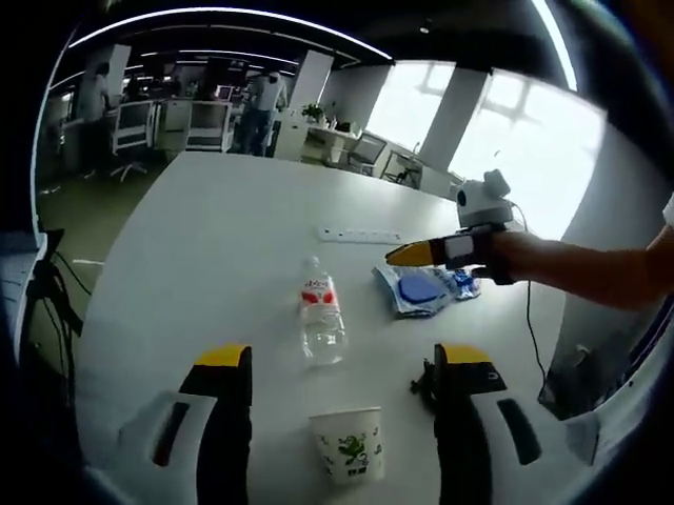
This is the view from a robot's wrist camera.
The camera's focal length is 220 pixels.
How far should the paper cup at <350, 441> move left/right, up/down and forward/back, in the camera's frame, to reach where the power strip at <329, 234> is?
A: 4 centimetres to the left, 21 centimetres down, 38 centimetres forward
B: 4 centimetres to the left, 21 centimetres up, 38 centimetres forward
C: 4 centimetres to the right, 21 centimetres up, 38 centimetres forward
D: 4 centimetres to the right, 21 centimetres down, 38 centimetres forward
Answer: B
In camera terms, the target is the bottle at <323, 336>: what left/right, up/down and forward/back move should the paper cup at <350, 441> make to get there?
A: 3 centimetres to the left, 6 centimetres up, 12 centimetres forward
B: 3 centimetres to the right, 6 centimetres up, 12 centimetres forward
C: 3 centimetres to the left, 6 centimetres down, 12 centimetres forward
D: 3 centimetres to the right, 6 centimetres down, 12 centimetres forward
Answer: A
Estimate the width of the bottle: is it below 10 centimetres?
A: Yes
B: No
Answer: A
